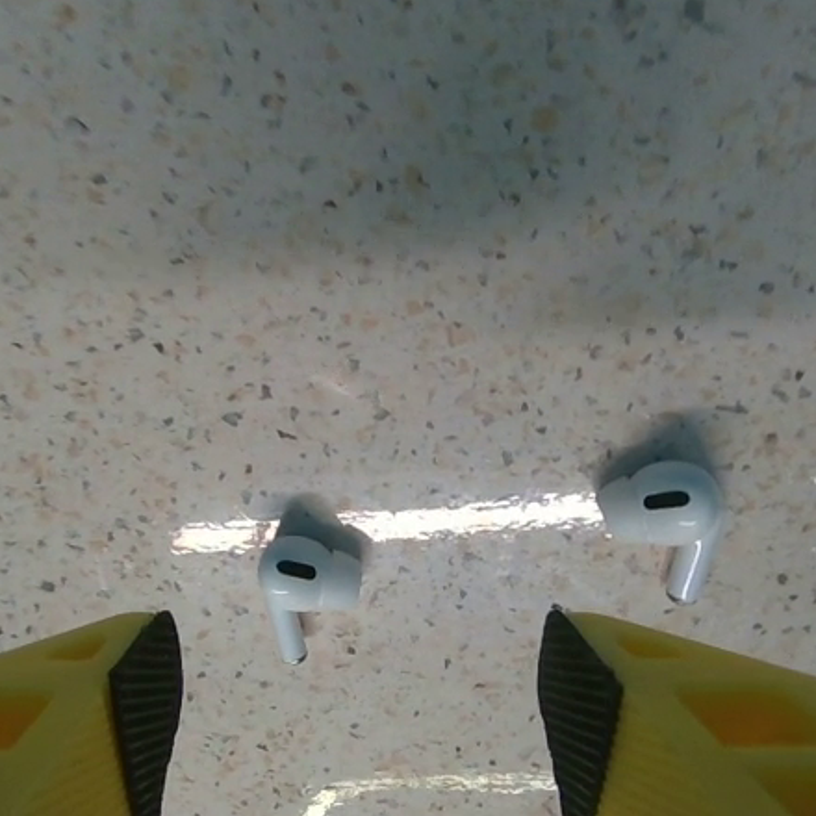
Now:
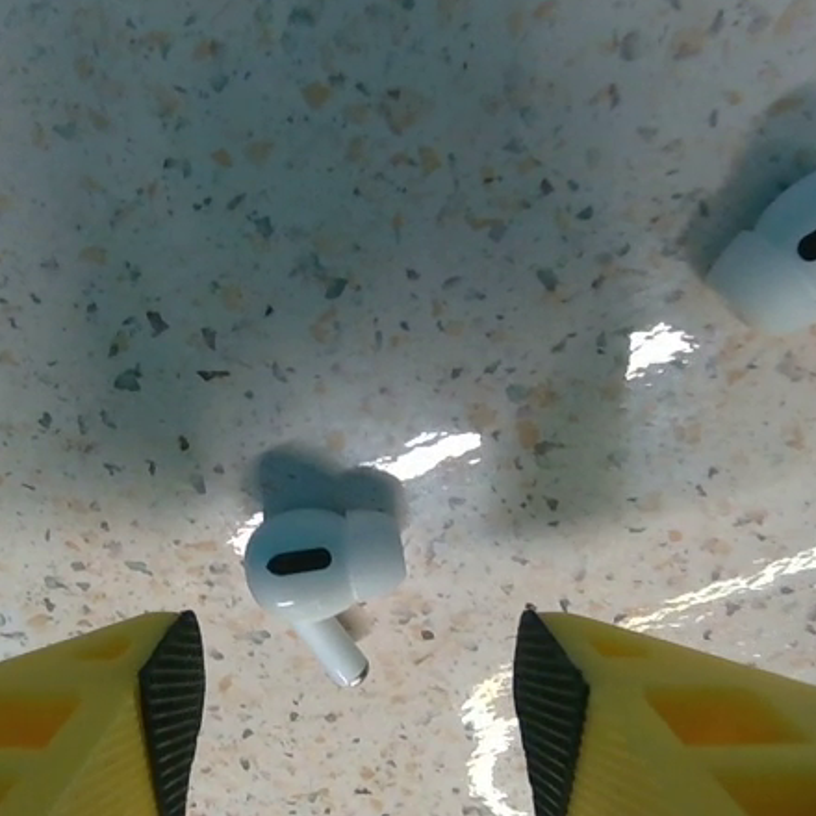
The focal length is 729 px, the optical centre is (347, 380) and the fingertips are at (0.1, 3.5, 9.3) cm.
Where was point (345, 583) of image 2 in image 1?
[318, 592]
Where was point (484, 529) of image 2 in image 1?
[414, 594]
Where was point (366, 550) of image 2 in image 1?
[338, 577]
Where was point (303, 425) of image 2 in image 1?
[328, 486]
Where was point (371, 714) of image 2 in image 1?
[291, 692]
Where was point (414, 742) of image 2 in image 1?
[312, 723]
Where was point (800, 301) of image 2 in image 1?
[637, 528]
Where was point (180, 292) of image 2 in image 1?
[289, 380]
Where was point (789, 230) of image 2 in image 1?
[644, 487]
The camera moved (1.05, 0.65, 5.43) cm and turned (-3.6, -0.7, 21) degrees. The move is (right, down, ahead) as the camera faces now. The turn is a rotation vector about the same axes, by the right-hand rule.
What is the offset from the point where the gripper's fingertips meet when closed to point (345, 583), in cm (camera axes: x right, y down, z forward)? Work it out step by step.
In image 1: (318, 592)
Lens distortion: small
Without the rotation = (318, 592) rotated by (3.6, 0.7, -21) degrees = (396, 539)
Disparity in x = 396 − 345 = 51 px
Pixels from centre = 396 − 347 = 49 px
Depth = (focal length × move right − pixels from centre × move ahead) ÷ disparity = (729 × 1.05 − 49 × 5.43) ÷ 51 = (765.45 − 266.07) ÷ 51 = 499.38 ÷ 51 = 9.8 cm
Right of the camera = (x − centre x) × depth ÷ focal length = (345 − 347) × 9.8 ÷ 729 = 0.0 cm
Down from the camera = (y − centre y) × depth ÷ focal length = (583 − 380) × 9.8 ÷ 729 = 2.7 cm
From the fingertips = (right, down, depth) − fingertips = (0.0, 2.7, 9.8) − (0.1, 3.5, 9.3) = (-0.1, -0.8, 0.5) cm
Would the fingertips close on that exact spot? maybe
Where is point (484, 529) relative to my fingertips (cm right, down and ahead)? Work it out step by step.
In image 1: (414, 594)
Lens distortion: small
Without the rotation = (414, 594) rotated by (3.6, 0.7, -21) degrees = (485, 507)
Disparity in y = 507 − 529 = -22 px
Pixels from centre = 507 − 380 = 127 px
Depth = (focal length × move down − pixels from centre × move ahead) ÷ disparity = (729 × 0.65 − 127 × 5.43) ÷ (-22) = (473.85 − 689.61) ÷ (-22) = -215.76 ÷ (-22) = 9.8 cm
Right of the camera = (x − centre x) × depth ÷ focal length = (484 − 347) × 9.8 ÷ 729 = 1.8 cm
Down from the camera = (y − centre y) × depth ÷ focal length = (529 − 380) × 9.8 ÷ 729 = 2.0 cm
From the fingertips = (right, down, depth) − fingertips = (1.8, 2.0, 9.8) − (0.1, 3.5, 9.3) = (1.7, -1.5, 0.5) cm
Would the fingertips close on that exact spot? maybe
